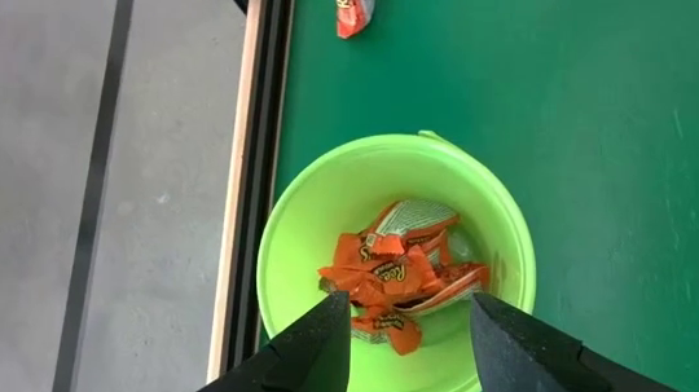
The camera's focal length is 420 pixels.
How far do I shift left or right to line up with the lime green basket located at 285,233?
left by 63 mm

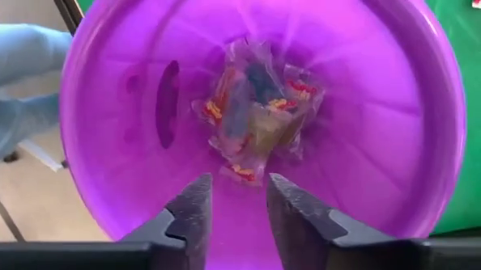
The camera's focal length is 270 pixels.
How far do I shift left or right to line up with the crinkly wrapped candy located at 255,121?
right by 19 mm

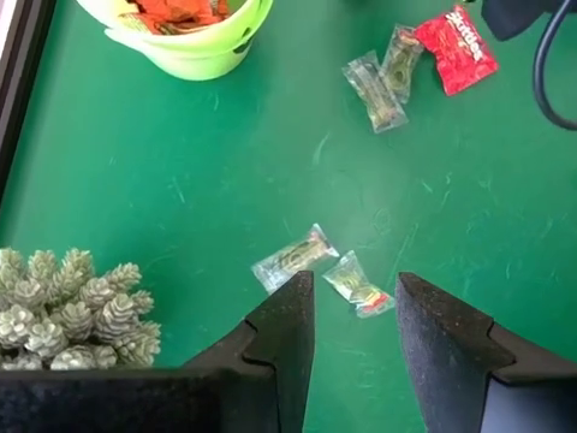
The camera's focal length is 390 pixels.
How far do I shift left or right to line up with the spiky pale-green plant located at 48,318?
left by 184 mm

